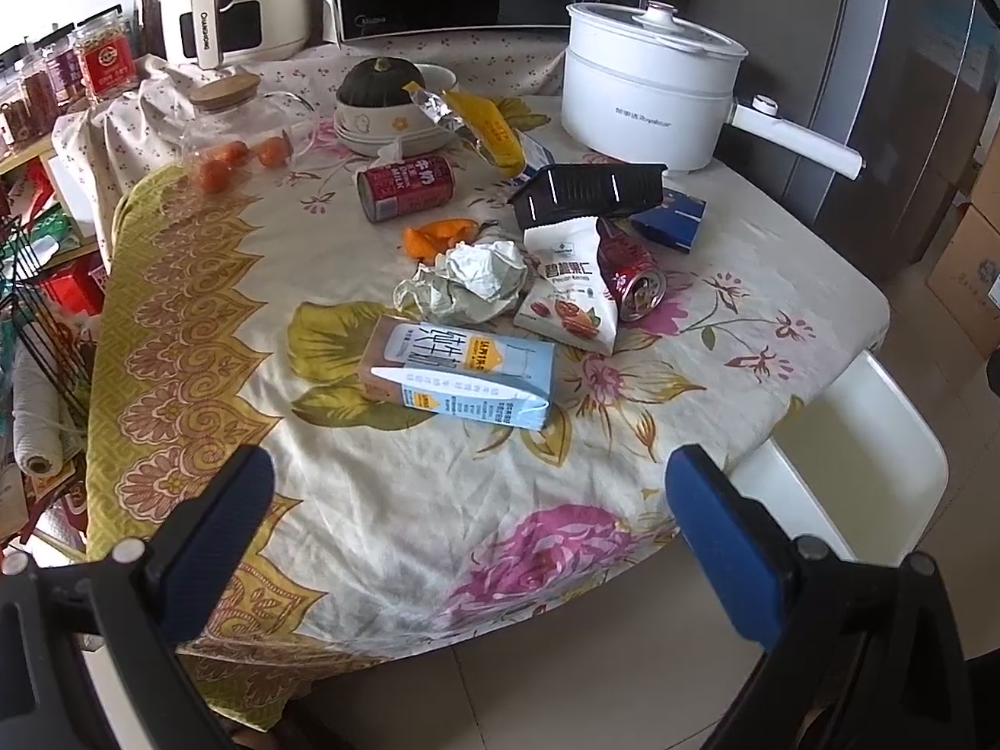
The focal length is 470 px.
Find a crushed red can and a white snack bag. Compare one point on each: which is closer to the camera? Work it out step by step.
Crushed red can: at (406, 187), depth: about 42.1 cm
White snack bag: at (571, 307), depth: about 35.1 cm
Compare the depths: 35.1 < 42.1
Closer: white snack bag
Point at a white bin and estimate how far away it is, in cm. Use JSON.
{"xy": [854, 472], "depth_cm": 41.1}
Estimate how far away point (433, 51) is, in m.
0.59
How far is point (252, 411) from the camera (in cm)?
29.3
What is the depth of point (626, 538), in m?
0.26
